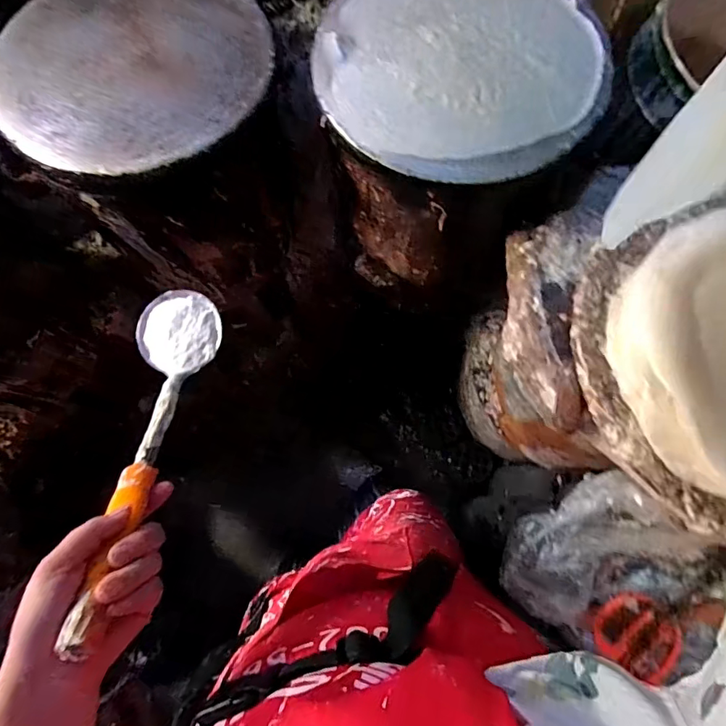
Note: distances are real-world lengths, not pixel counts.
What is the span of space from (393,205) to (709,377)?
428mm

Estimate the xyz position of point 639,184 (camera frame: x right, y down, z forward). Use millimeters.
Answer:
(257, -166, 453)

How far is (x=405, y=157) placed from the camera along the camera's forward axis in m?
0.583

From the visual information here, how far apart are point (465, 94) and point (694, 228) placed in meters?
0.316

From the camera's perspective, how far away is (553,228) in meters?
0.673

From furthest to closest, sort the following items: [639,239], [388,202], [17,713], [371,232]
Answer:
[371,232] → [388,202] → [639,239] → [17,713]

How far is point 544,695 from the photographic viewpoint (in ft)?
0.970

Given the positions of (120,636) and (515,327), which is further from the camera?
(515,327)

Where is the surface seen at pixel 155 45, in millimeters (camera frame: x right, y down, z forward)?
(-287, -440, 651)

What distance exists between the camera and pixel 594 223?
666mm

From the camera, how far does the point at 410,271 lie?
0.843 metres

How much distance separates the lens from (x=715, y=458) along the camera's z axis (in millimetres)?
480

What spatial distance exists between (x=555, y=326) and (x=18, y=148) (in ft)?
2.381

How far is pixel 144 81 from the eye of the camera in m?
0.628

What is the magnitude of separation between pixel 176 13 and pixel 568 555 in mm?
889

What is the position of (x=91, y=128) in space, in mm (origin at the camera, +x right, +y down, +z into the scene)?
(-353, -304, 612)

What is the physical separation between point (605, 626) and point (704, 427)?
0.280 meters

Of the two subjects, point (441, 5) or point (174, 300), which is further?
point (441, 5)

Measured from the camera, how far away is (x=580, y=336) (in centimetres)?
57.5

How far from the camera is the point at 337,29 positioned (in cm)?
62.4

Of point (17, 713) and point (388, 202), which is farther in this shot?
point (388, 202)

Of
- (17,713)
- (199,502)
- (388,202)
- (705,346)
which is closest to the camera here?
(17,713)

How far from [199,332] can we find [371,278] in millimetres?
396
